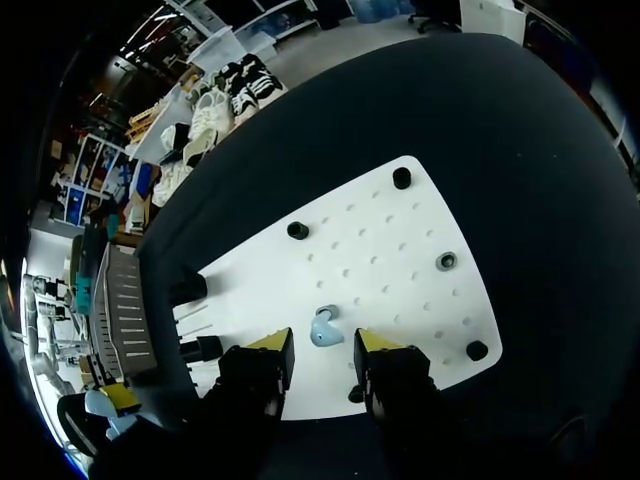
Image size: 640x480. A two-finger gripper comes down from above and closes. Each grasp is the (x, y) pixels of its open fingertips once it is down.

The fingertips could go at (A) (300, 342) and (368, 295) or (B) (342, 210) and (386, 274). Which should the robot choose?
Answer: A

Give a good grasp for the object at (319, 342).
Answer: [[289, 320], [388, 323]]

